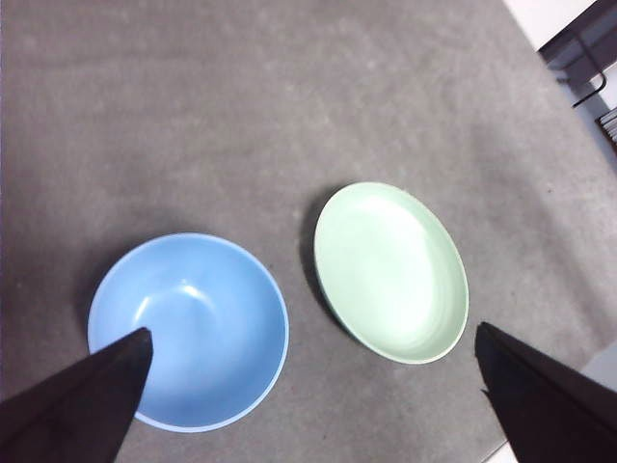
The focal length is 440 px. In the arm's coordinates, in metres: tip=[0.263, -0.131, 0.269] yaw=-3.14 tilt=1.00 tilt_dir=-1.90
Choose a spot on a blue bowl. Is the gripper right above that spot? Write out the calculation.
Blue bowl: pixel (198, 323)
Going straight down, the gripper lands at: (158, 444)
Offset right in the picture ≈ 0.013 m
Offset up in the picture ≈ 0.088 m
Picture right, in the arm's axes = (cos(yaw), sin(yaw)) = (cos(-3.14), sin(-3.14)) = (-1.000, -0.002)
Picture up, in the arm's axes = (-sin(yaw), cos(yaw)) = (0.002, -1.000)
Move = offset right * picture right + offset up * picture up = 0.013 * (-1.000, -0.002) + 0.088 * (0.002, -1.000) = (-0.013, -0.088) m
Goal = tip + move = (0.263, -0.131) + (-0.013, -0.088) = (0.250, -0.219) m
Length of the move = sqrt((-0.013)^2 + (-0.088)^2) = 0.089 m
Lined up (within 0.02 m)? 0.089 >= 0.02, so no
